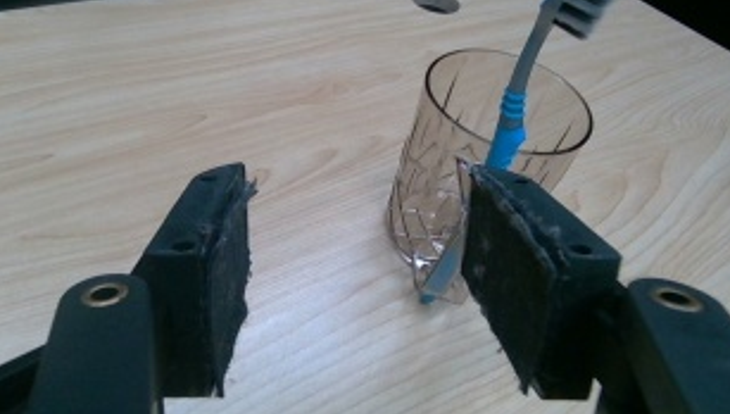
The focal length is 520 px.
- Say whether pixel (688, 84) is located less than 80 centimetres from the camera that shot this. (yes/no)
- yes
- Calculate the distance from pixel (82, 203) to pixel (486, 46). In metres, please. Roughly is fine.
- roughly 0.36 metres
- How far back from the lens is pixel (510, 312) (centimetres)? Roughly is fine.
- roughly 9 centimetres
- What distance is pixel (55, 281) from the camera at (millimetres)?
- roughly 240 millimetres
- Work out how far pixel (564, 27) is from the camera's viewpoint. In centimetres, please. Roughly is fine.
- roughly 17 centimetres
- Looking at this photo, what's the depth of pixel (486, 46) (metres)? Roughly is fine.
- roughly 0.47 metres
